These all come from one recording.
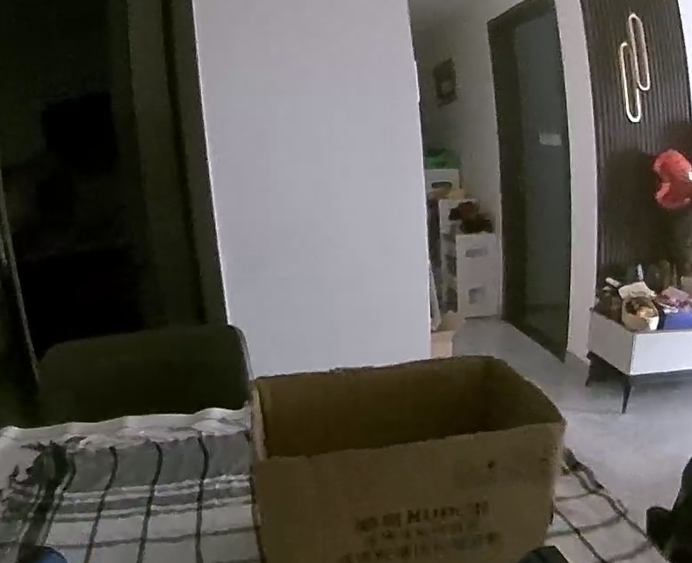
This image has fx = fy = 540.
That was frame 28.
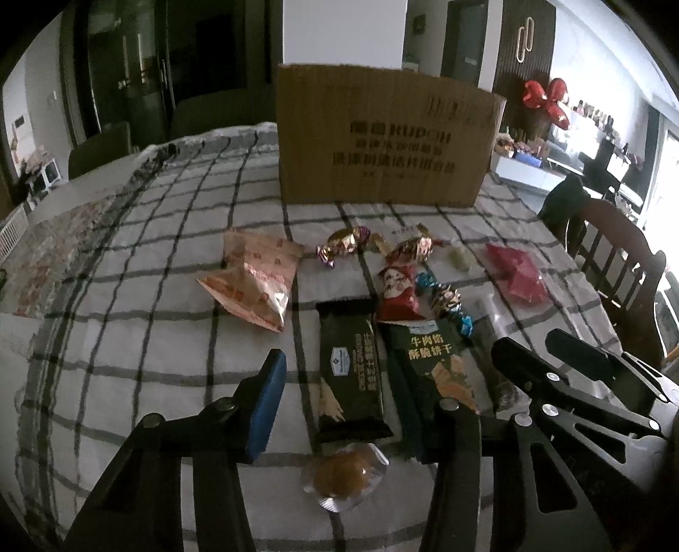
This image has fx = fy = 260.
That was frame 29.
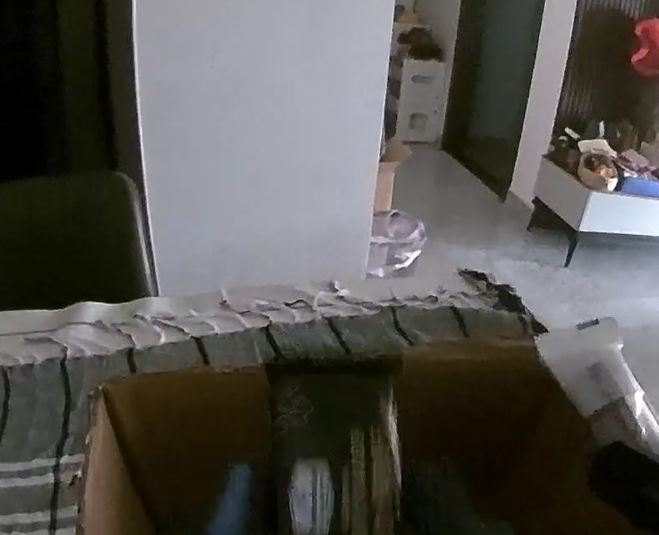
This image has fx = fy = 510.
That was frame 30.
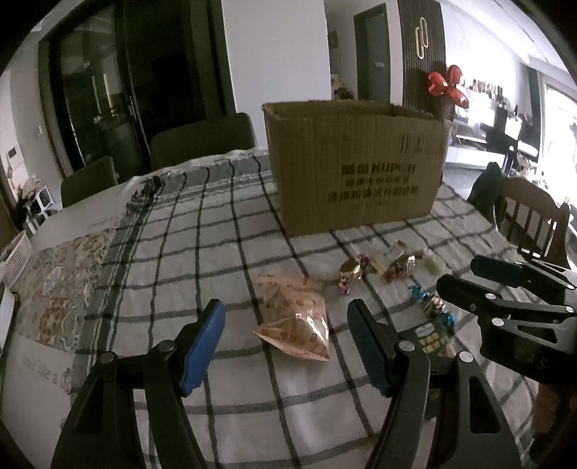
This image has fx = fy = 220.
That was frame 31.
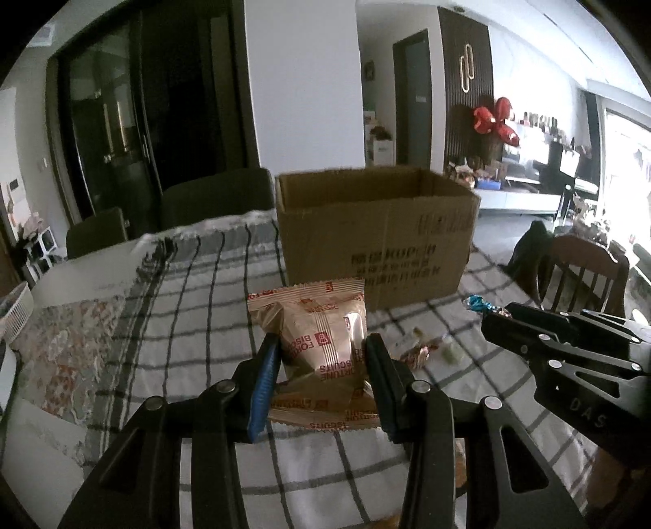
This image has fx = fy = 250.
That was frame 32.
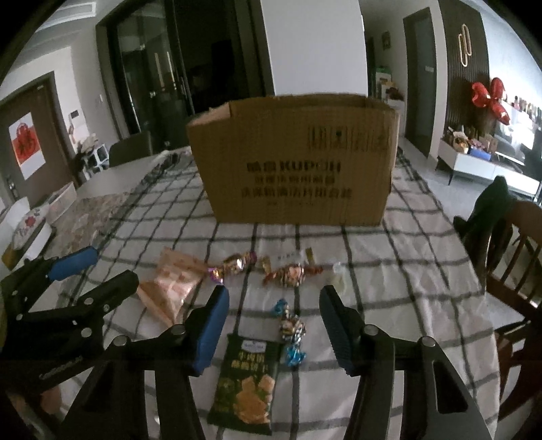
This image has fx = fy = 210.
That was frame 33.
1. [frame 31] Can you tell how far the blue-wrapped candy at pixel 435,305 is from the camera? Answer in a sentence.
The range from the camera to the blue-wrapped candy at pixel 435,305 is 17 centimetres.
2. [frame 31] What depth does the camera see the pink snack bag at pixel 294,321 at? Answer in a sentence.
The estimated depth of the pink snack bag at pixel 294,321 from the camera is 17 centimetres.
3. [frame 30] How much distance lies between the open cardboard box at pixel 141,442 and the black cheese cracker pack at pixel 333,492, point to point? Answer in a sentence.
The distance from the open cardboard box at pixel 141,442 to the black cheese cracker pack at pixel 333,492 is 13 centimetres.
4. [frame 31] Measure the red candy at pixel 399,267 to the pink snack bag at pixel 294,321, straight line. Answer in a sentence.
distance from the red candy at pixel 399,267 to the pink snack bag at pixel 294,321 is roughly 13 centimetres
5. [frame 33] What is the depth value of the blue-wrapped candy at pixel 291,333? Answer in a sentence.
Seen from the camera, the blue-wrapped candy at pixel 291,333 lies at a depth of 16 centimetres.
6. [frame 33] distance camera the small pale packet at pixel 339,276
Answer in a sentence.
In camera coordinates, the small pale packet at pixel 339,276 has a depth of 20 centimetres.
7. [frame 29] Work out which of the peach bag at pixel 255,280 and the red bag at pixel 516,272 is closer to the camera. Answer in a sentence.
Looking at the peach bag at pixel 255,280 and the red bag at pixel 516,272, what sits nearer the lens is the peach bag.
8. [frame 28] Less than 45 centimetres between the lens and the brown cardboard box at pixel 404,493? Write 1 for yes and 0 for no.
1
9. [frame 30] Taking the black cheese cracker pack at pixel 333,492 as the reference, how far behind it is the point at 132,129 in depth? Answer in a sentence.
Relative to the black cheese cracker pack at pixel 333,492, the point at 132,129 is further back by 103 centimetres.
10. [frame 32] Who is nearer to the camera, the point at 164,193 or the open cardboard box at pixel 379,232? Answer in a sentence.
Looking at the point at 164,193 and the open cardboard box at pixel 379,232, what sits nearer the lens is the open cardboard box at pixel 379,232.
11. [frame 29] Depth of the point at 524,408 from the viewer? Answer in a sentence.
Seen from the camera, the point at 524,408 lies at a depth of 13 centimetres.
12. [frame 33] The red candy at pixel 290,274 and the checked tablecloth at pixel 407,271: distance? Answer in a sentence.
The direct distance between the red candy at pixel 290,274 and the checked tablecloth at pixel 407,271 works out to 13 centimetres.
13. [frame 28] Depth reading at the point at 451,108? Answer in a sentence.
The distance between the camera and the point at 451,108 comes out to 427 centimetres.
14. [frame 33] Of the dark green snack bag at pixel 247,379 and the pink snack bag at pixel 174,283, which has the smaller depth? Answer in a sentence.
Comparing the dark green snack bag at pixel 247,379 and the pink snack bag at pixel 174,283, the smaller distance from the camera belongs to the dark green snack bag.
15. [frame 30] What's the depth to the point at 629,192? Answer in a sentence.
The depth of the point at 629,192 is 197 centimetres.
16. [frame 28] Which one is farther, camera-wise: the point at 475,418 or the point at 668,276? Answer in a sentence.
Of the point at 475,418 and the point at 668,276, the one farther from the camera is the point at 668,276.
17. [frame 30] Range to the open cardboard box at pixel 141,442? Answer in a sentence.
From the lens, the open cardboard box at pixel 141,442 is about 21 centimetres away.
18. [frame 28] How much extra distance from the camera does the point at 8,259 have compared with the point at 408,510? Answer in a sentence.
The front-to-back separation from the point at 408,510 back to the point at 8,259 is 114 centimetres.
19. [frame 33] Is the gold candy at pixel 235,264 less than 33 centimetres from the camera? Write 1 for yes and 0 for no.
1
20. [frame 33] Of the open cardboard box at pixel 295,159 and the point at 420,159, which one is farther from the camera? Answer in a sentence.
Of the point at 420,159 and the open cardboard box at pixel 295,159, the more remote from the camera is the point at 420,159.
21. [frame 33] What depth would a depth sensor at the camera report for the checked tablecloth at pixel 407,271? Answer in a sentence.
The checked tablecloth at pixel 407,271 is at a depth of 20 centimetres.
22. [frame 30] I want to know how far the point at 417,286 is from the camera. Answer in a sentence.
The point at 417,286 appears at a camera distance of 55 centimetres.
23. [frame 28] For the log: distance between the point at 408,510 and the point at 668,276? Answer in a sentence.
Going straight from the point at 408,510 to the point at 668,276 covers 263 centimetres.
